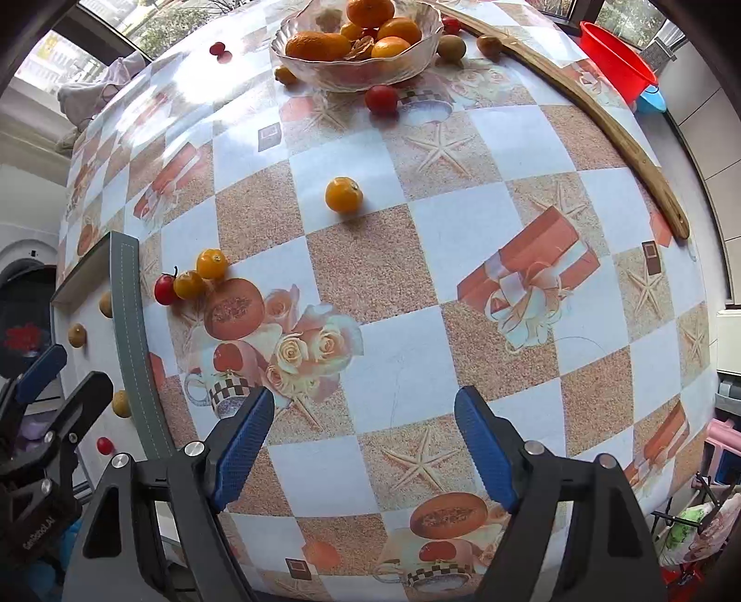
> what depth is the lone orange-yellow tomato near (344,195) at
0.150 metres.
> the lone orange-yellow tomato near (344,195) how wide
0.022 metres.
